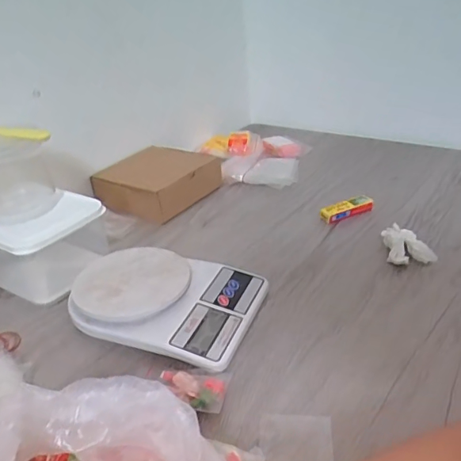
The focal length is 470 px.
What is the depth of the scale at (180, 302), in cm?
52.6
